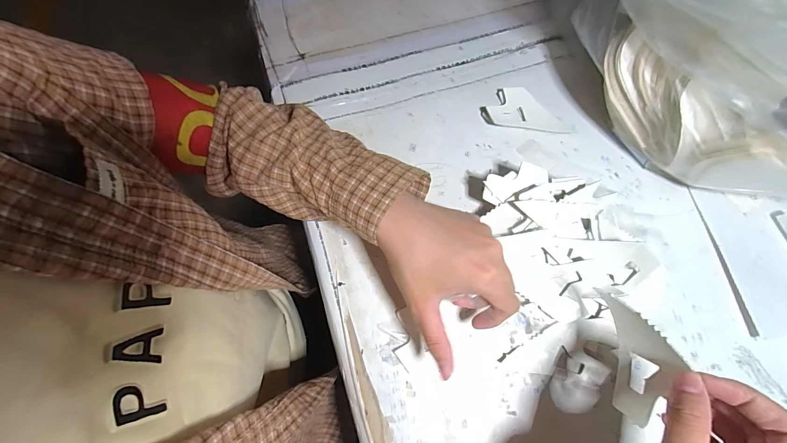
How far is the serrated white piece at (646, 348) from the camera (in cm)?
22.7
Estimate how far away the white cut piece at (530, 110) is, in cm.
37.2
